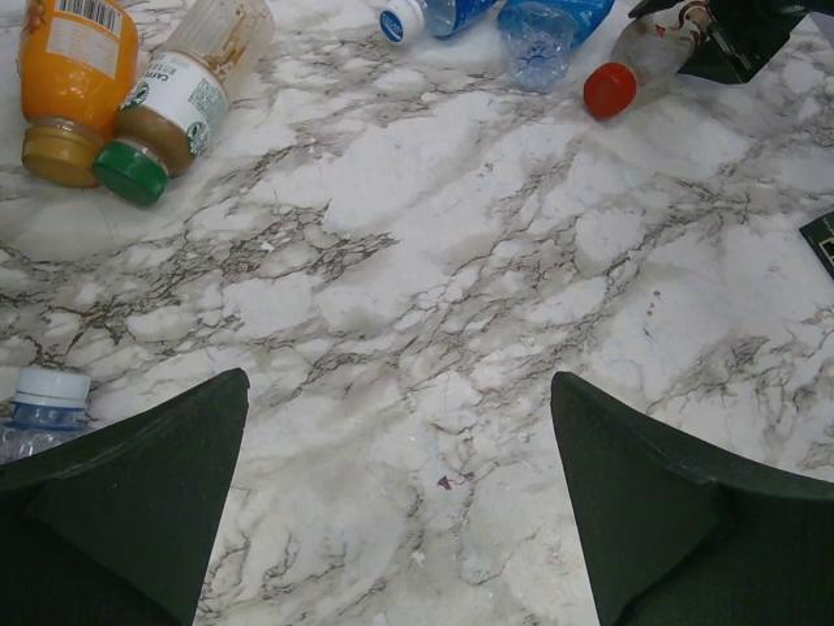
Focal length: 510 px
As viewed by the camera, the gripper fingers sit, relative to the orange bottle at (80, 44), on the right.
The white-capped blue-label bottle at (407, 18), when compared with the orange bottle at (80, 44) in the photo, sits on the right.
